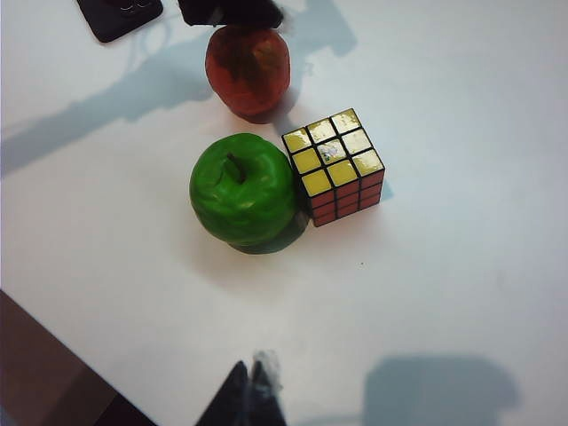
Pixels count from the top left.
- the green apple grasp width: 7.4 cm
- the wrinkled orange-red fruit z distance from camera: 31.9 cm
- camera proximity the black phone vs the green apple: The green apple
